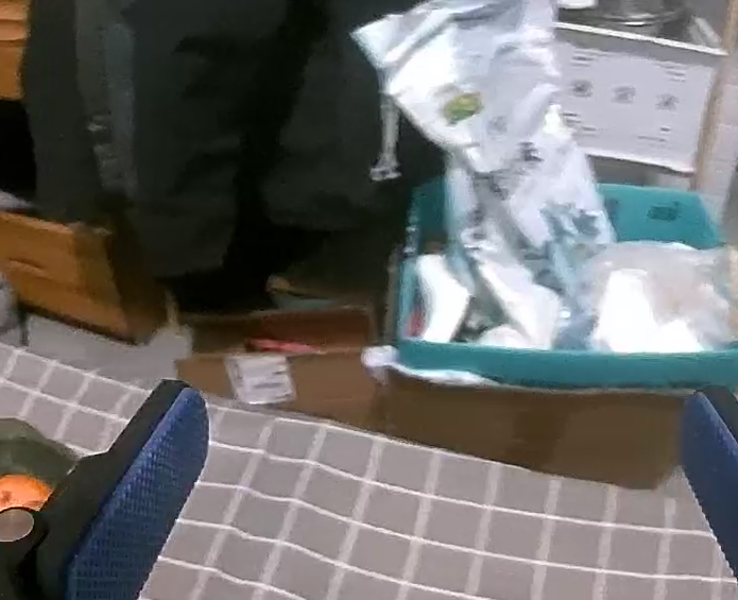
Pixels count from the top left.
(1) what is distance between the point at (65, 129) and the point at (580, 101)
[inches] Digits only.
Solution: 23.9
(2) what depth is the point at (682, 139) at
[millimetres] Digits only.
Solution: 718
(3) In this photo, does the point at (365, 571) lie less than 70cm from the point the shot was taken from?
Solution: yes
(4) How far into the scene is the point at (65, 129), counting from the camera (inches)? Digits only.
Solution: 26.7
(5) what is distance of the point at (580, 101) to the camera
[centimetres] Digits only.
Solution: 72.5
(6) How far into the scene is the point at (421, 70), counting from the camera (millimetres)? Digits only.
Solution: 534
